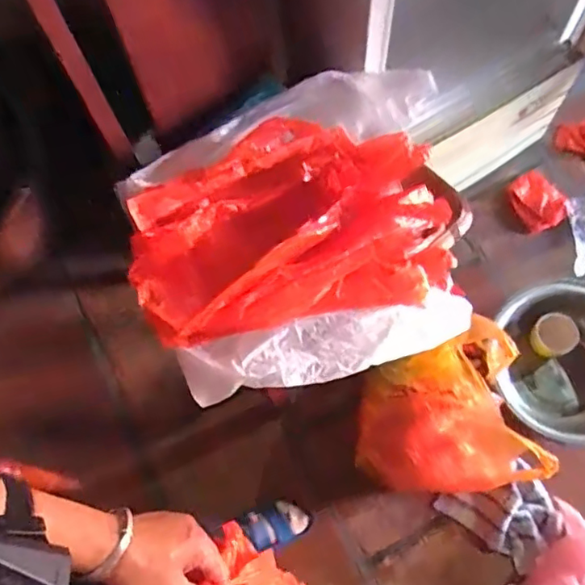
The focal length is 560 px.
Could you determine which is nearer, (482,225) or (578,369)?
(578,369)

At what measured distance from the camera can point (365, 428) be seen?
115.8cm

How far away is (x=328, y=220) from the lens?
2.643 feet

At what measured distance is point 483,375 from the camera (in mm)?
1141

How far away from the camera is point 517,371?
1258mm

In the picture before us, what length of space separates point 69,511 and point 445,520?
0.929 meters

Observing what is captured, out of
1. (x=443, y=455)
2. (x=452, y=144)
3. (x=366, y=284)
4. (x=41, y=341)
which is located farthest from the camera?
(x=41, y=341)

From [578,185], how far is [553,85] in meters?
0.322

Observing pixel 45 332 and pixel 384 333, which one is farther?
pixel 45 332

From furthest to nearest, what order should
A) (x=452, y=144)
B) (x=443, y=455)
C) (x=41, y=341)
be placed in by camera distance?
(x=41, y=341)
(x=452, y=144)
(x=443, y=455)

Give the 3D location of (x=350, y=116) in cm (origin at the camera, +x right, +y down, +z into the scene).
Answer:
(10.0, -29.8, 97.8)

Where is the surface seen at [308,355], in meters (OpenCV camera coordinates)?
(0.024, 0.092, 0.804)

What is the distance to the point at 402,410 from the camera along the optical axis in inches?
42.94

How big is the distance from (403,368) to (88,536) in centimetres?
82.5

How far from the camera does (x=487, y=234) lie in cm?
143.4

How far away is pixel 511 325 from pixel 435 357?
0.249m

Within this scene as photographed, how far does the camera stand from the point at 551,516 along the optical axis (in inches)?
42.45

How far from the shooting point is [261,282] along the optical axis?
2.454 feet

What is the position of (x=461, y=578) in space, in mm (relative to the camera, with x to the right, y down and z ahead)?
(345, 584, 1096)

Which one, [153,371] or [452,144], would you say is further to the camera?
[153,371]

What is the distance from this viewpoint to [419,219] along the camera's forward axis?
2.805 ft

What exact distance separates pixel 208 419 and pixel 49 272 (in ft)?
1.666

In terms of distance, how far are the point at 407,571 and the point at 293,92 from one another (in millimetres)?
951
